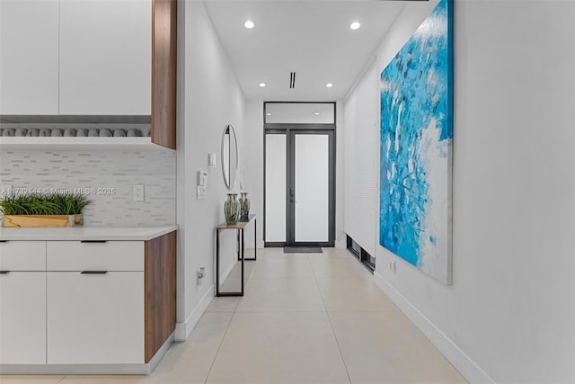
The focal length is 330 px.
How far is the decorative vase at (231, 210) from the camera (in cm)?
378.9
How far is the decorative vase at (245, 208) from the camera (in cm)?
454.3
